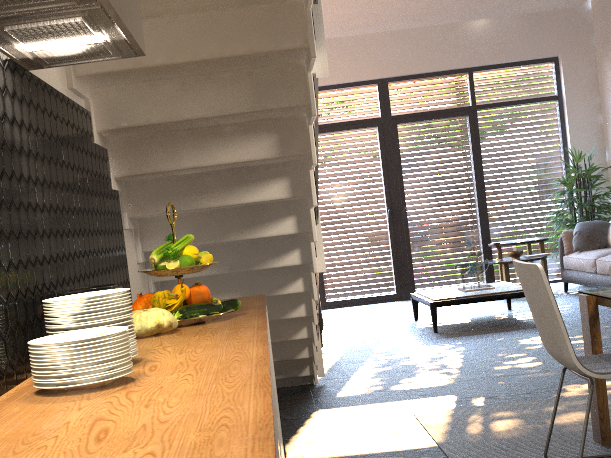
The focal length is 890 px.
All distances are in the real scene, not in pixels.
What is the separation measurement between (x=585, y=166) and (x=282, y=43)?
8696 millimetres

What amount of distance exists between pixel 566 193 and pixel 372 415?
20.9 feet

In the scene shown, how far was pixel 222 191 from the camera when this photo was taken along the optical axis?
4095mm

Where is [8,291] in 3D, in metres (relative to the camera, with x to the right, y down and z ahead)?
(-0.70, 0.15, 2.04)

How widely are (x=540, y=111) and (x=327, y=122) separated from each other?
9.09ft

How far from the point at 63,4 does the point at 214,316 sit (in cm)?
135

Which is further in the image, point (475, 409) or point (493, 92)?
point (493, 92)

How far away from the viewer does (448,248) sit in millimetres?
11873

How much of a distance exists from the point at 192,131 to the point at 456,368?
3.43 metres

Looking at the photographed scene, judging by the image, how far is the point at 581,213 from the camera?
36.4ft

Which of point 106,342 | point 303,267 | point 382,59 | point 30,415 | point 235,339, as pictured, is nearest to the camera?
point 30,415

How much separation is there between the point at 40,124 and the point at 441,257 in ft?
31.7

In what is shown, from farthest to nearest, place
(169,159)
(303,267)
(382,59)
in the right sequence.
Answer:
(382,59)
(303,267)
(169,159)

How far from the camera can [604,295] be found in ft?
13.0

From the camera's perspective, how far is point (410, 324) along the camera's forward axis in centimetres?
924

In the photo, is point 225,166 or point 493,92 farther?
point 493,92

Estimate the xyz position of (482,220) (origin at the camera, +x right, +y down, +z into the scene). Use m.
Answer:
(2.30, -0.10, 11.82)

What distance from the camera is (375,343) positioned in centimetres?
816

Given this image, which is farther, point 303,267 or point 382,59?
point 382,59

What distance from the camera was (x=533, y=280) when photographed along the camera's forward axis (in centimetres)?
363

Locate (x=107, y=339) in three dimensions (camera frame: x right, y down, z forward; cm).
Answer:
(-42, 23, 183)

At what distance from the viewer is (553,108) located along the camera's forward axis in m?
11.9

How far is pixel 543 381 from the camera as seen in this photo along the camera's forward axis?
18.8ft
